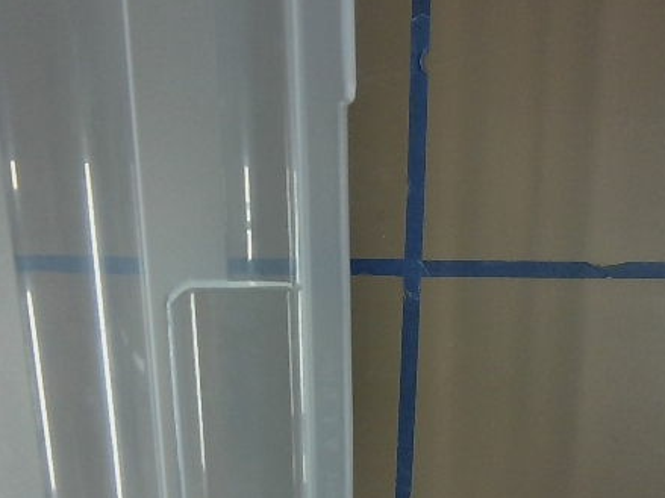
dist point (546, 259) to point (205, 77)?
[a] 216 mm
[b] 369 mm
a
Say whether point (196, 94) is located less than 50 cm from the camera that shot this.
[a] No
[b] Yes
b
